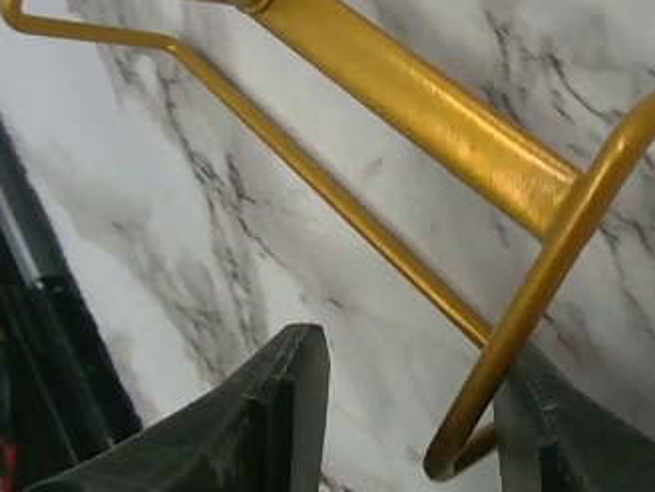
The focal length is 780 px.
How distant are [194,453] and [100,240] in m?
0.212

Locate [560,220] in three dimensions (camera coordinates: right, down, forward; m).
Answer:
(0.034, -0.004, 0.111)

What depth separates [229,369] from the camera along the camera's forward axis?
0.798 feet

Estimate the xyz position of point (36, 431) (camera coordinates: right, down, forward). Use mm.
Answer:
(-113, 73, 325)

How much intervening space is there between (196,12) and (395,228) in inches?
3.72

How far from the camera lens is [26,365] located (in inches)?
12.63

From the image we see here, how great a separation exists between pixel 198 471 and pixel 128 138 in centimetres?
20.1

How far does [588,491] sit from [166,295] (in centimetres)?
20.8

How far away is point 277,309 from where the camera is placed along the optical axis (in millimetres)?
224

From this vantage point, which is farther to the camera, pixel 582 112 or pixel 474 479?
pixel 474 479

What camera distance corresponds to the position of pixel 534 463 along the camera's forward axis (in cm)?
8.0

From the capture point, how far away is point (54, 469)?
317mm

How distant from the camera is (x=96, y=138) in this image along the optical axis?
0.923ft

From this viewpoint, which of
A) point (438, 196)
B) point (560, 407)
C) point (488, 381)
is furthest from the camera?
point (438, 196)

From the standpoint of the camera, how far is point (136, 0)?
25.4cm

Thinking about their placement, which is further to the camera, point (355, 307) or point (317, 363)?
point (355, 307)

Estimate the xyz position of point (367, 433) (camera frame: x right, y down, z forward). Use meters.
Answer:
(0.011, 0.049, 0.204)

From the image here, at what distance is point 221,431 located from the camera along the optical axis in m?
0.094

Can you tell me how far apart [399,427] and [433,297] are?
0.037 metres

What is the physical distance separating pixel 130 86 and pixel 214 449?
0.639ft

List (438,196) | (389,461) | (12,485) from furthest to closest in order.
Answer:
(12,485), (389,461), (438,196)

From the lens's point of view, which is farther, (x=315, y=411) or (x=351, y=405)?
(x=351, y=405)

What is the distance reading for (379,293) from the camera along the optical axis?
0.194 meters
